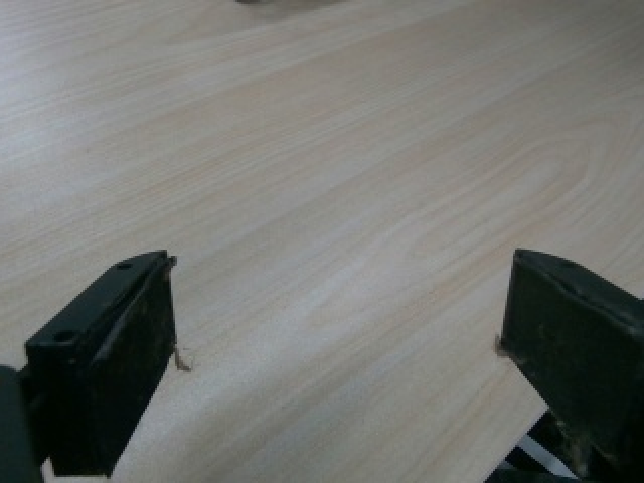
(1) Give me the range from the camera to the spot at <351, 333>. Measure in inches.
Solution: Approximately 5.8 in.
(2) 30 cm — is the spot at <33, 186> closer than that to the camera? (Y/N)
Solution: Y.
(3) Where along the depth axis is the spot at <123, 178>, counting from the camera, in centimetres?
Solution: Approximately 17.3 cm.
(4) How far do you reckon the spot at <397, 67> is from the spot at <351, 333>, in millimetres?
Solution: Approximately 166 mm.
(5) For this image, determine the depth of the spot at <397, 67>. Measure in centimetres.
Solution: Approximately 24.7 cm.
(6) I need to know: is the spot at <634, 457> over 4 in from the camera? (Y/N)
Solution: N.
